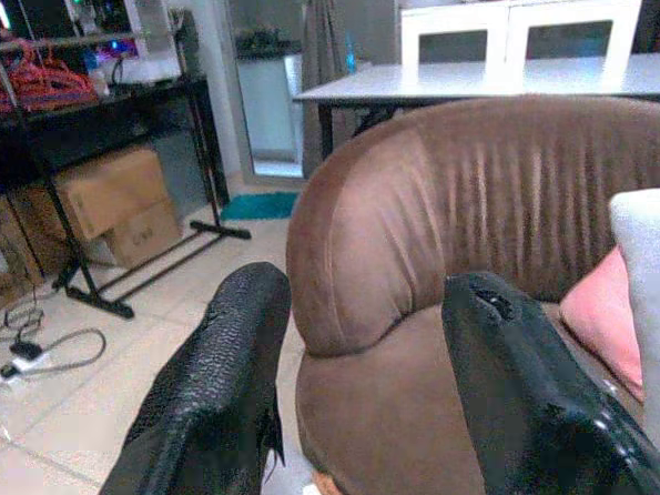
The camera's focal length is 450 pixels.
Checking: how far is the spot at (37, 456) from my camera right now? [mm]
Answer: 1108
The spot at (655, 135) and the spot at (505, 325): which one is nearer to the camera?
Answer: spot at (505, 325)
I'd like the distance from the camera to the spot at (295, 279). [mm]
Answer: 742
How far away does the spot at (615, 346) sit from the point where this was shot? [mm]
Answer: 644
